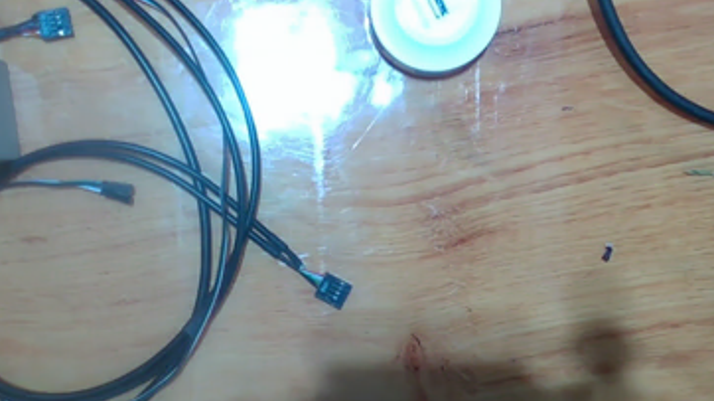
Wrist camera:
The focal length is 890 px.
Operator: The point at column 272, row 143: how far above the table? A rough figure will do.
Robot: Its height is 0cm.
